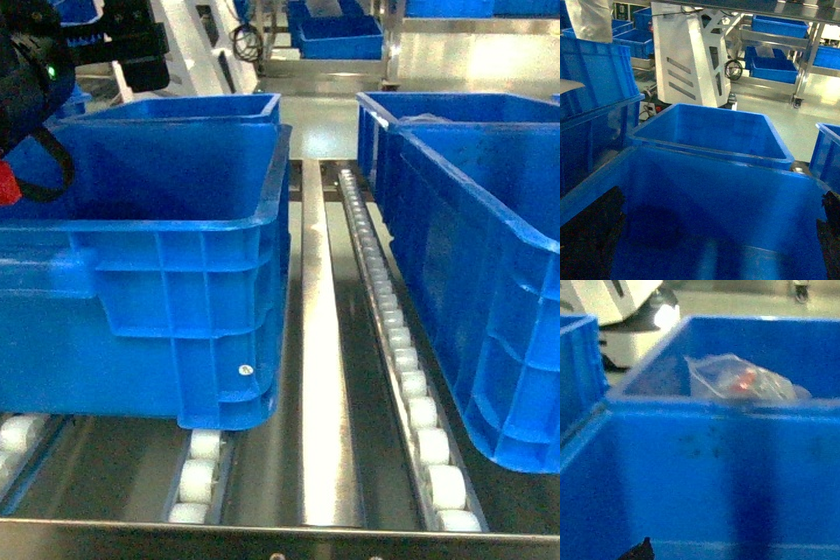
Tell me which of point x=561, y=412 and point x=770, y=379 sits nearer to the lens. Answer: point x=770, y=379
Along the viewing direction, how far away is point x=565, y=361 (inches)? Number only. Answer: 29.9
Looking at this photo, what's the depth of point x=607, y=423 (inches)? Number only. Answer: 16.2
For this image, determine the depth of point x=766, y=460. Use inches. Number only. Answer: 16.2
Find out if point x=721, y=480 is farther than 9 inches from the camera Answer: yes
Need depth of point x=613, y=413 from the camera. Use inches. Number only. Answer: 16.5
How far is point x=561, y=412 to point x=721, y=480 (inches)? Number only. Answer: 15.9
